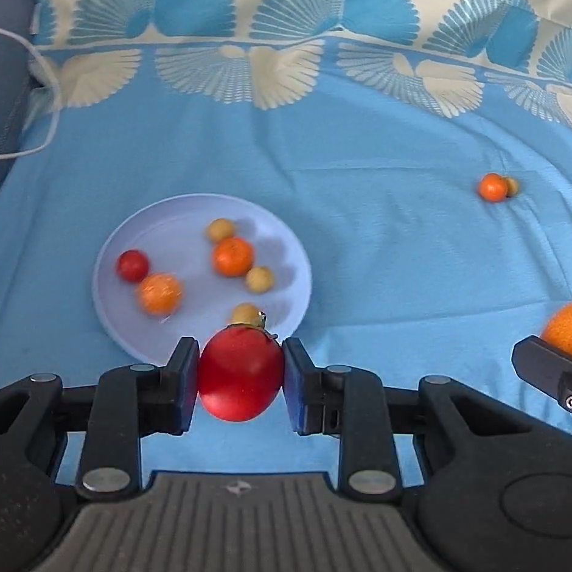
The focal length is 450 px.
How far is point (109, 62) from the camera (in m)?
0.635
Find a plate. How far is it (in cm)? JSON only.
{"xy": [168, 229], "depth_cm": 44.8}
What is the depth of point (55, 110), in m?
0.574
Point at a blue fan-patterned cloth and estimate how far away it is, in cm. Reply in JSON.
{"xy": [358, 122], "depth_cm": 58.3}
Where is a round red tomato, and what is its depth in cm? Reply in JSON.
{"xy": [240, 366], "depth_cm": 12.8}
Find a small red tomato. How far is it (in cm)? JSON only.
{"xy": [131, 264], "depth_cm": 40.1}
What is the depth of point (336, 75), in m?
0.630
